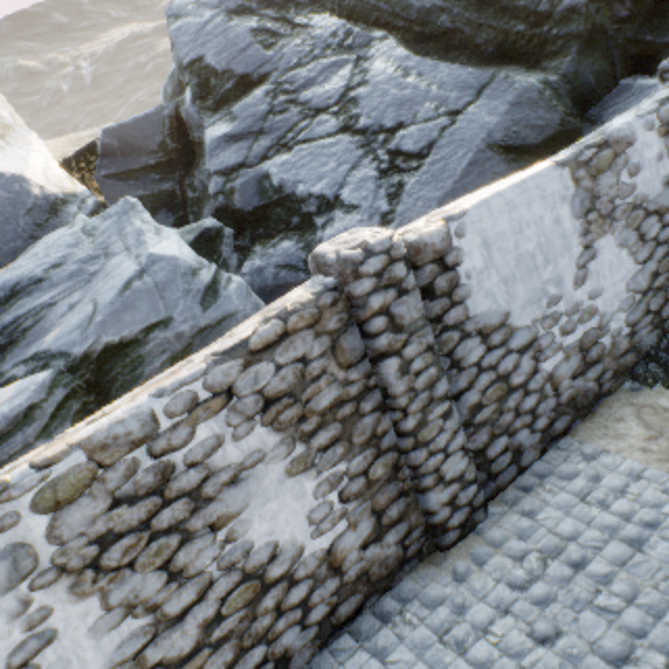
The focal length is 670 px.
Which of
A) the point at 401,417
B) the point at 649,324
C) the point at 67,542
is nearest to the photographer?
the point at 67,542

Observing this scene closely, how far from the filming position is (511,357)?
7.23 metres

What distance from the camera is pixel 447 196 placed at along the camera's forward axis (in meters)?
9.27

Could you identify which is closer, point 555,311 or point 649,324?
point 555,311

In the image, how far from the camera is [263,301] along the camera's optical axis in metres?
10.9

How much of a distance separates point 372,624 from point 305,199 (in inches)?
252

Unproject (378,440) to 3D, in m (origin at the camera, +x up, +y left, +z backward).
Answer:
(-0.93, -0.41, -6.44)

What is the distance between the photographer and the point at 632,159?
780 centimetres

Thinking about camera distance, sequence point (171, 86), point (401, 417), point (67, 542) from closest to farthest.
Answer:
point (67, 542) → point (401, 417) → point (171, 86)

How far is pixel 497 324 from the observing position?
7024mm

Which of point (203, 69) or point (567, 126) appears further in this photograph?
point (203, 69)

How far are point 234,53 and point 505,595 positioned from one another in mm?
11752

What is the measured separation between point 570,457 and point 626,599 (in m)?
1.86

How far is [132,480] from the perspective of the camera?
5239 millimetres

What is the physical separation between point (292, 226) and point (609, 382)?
5500 millimetres

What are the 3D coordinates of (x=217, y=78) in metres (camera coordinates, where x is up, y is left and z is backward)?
(5.70, 2.58, -13.98)

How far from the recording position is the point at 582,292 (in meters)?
7.69

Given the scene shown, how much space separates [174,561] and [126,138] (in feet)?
43.7

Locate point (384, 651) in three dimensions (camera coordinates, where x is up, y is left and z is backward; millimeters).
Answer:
(-2680, -432, -6323)

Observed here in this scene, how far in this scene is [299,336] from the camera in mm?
5748

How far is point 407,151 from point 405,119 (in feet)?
2.13

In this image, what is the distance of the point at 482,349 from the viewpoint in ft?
22.9

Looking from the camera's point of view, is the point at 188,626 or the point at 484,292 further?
the point at 484,292
